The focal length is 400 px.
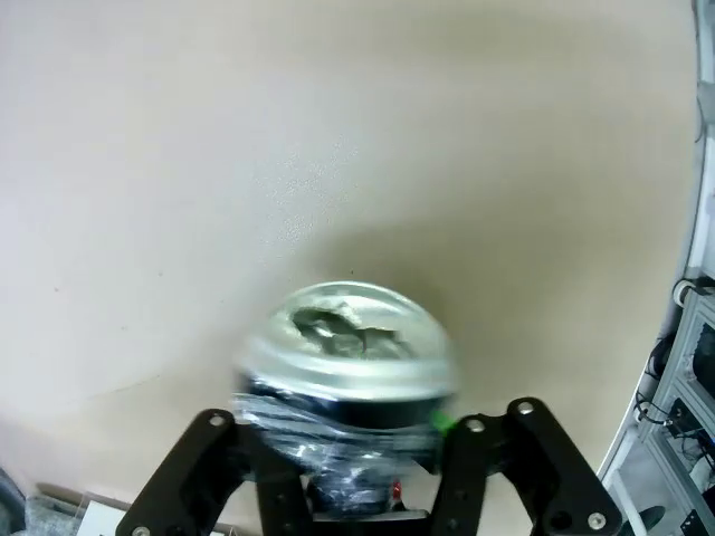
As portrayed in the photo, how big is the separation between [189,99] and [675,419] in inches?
62.26

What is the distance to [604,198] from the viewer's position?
12.2cm

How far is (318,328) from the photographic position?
0.110 meters

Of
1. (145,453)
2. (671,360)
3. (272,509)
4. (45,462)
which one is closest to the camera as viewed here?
(272,509)

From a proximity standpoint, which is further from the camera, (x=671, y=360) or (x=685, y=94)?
(x=671, y=360)

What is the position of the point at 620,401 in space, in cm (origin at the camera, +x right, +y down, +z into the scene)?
(12.3, 5.9, 15.6)

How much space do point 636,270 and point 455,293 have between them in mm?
75

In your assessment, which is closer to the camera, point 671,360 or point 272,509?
point 272,509

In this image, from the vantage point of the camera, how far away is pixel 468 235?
130 mm

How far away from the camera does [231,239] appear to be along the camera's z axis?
13.5 cm

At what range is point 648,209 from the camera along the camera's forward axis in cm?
12.2

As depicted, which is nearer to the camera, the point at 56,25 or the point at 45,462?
the point at 56,25

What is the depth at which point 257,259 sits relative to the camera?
13.8 centimetres

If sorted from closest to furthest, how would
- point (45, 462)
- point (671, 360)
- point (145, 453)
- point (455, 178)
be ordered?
point (455, 178) < point (145, 453) < point (45, 462) < point (671, 360)

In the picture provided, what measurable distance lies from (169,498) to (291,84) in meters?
0.120

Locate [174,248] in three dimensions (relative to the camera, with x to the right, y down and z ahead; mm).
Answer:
(-67, -10, 138)

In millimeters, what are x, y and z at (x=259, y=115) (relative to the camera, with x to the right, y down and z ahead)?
(-31, -51, 119)

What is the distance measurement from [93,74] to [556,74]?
16.1 centimetres

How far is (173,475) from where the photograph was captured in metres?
0.085

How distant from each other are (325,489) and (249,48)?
132 mm

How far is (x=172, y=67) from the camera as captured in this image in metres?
0.113

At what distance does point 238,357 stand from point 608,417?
0.171 m

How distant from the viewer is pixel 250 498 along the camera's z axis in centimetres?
19.3
